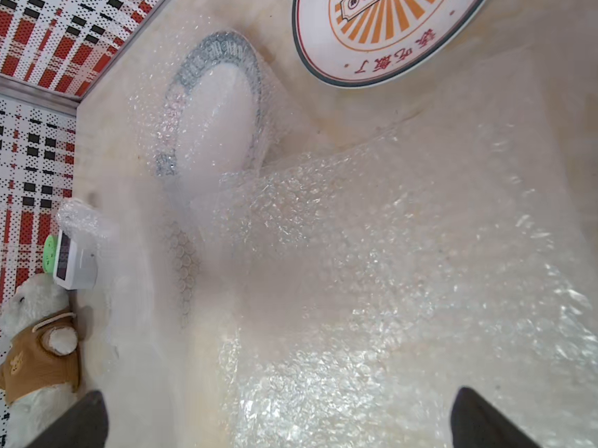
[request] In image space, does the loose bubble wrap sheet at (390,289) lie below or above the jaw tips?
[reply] Above.
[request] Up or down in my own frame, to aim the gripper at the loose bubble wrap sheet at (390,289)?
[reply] Down.
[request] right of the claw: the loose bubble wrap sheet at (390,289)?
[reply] Yes.
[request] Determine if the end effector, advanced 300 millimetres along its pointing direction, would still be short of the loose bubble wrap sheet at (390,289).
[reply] No.
